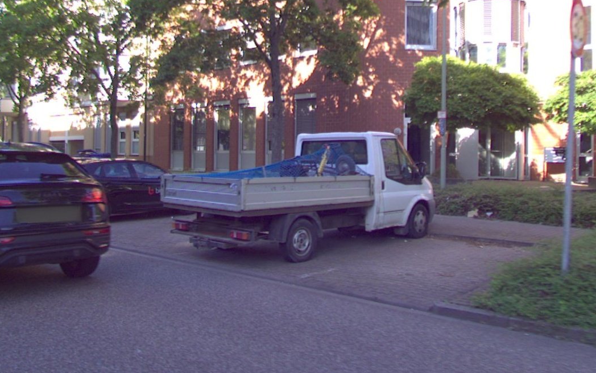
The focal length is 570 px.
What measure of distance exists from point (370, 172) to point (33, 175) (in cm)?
537

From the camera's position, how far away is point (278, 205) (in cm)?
784

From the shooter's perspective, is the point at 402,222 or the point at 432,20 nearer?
the point at 402,222

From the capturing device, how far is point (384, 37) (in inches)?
837

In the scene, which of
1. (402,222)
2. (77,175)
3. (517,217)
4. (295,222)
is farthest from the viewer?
(517,217)

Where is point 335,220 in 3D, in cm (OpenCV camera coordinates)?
(62, 54, 950)

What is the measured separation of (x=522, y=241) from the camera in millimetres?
9572

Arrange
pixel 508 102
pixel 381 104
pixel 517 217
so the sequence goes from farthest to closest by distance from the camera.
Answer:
1. pixel 381 104
2. pixel 508 102
3. pixel 517 217

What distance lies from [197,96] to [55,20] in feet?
28.0

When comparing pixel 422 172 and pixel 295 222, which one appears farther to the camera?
pixel 422 172

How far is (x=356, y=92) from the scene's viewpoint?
21.6m

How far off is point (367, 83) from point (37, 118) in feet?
92.5

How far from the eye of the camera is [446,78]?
14.3 metres

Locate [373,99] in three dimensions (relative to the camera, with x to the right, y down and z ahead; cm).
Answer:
(288, -322, 2140)

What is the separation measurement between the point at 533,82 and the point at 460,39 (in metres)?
5.28

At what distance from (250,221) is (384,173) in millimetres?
2707

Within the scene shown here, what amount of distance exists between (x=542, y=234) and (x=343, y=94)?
13.0 meters

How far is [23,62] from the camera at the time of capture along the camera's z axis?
23.2 metres

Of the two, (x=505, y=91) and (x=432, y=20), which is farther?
(x=432, y=20)

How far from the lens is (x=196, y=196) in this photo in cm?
813

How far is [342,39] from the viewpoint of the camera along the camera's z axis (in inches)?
604

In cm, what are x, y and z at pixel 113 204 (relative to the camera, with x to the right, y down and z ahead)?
(-183, 17, 566)

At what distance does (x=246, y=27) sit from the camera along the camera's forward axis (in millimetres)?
20750
